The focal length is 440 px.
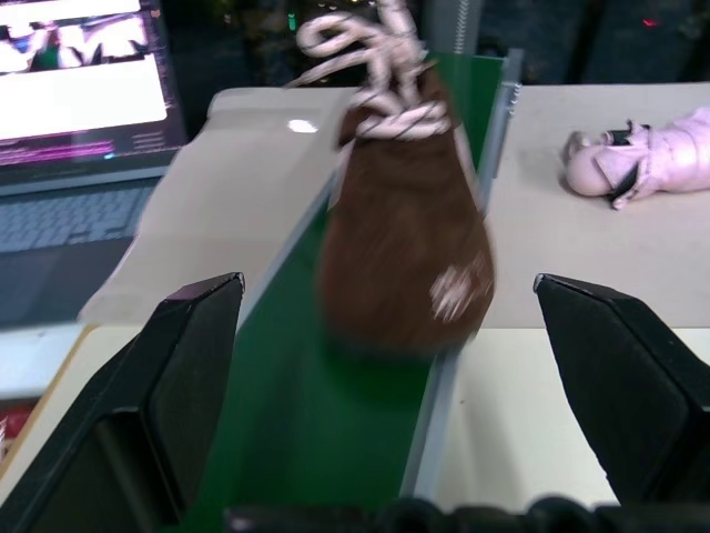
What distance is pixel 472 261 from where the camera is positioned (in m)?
0.149

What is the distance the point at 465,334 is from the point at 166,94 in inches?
17.43

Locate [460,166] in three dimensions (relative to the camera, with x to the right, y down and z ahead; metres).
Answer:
(0.040, -0.039, 0.168)

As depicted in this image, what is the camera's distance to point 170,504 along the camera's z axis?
6.6 centimetres

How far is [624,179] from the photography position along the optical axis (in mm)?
325

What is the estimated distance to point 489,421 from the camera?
8.42 inches

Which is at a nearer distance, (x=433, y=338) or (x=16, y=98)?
(x=433, y=338)

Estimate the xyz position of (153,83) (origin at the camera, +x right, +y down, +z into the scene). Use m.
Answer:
(-0.212, -0.192, 0.452)

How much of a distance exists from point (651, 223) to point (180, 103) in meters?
0.455

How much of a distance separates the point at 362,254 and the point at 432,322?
3.2 centimetres

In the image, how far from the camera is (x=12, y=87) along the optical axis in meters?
0.439

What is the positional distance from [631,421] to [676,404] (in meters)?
0.010

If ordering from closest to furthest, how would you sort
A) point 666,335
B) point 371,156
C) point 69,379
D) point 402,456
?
1. point 666,335
2. point 402,456
3. point 371,156
4. point 69,379

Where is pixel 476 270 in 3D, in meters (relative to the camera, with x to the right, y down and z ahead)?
(0.040, 0.001, 0.148)

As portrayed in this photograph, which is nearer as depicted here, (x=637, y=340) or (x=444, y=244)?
(x=637, y=340)

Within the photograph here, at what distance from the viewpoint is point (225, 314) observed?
0.092 m

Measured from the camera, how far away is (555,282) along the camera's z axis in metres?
0.099

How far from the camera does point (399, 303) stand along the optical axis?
0.142m

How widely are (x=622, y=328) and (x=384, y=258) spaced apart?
3.20 inches

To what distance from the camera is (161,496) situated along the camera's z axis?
0.214ft

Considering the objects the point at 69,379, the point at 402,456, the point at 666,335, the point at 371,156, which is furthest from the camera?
the point at 69,379

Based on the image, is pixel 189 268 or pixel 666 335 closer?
pixel 666 335

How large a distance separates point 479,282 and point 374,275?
0.036 meters
